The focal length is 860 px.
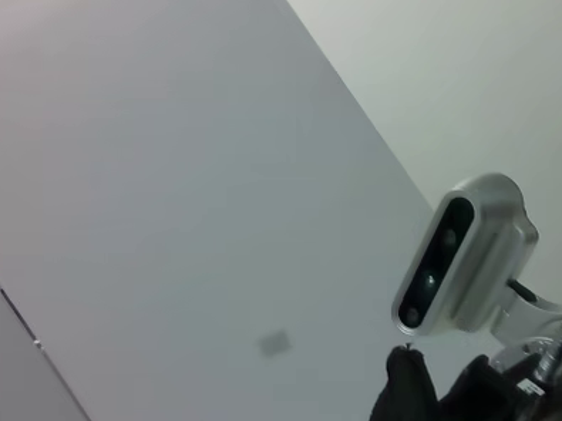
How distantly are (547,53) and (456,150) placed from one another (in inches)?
10.61

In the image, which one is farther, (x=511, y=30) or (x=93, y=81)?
(x=511, y=30)

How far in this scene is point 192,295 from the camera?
2.789ft

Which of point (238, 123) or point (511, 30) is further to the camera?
point (511, 30)

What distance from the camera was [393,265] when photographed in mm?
826

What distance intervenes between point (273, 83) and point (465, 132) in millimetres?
1044

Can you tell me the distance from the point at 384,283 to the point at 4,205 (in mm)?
387

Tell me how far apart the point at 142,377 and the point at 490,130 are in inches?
45.92

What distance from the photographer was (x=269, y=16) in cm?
86.1

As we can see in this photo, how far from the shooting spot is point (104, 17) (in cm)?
88.3

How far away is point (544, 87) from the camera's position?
179.5 cm

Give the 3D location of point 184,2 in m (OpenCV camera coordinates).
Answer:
(-0.096, -0.207, 0.874)

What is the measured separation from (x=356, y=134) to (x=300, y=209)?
9.1 cm

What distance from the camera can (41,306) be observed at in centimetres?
86.9

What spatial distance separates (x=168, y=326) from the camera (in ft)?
2.792

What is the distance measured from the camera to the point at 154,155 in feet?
2.841

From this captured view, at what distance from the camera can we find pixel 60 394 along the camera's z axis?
2.790 feet

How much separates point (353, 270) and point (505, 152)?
1067mm

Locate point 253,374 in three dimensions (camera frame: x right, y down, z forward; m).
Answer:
(-0.026, 0.159, 0.836)

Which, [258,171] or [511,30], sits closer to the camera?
[258,171]

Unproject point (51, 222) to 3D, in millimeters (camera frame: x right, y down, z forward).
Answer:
(-228, 12, 875)
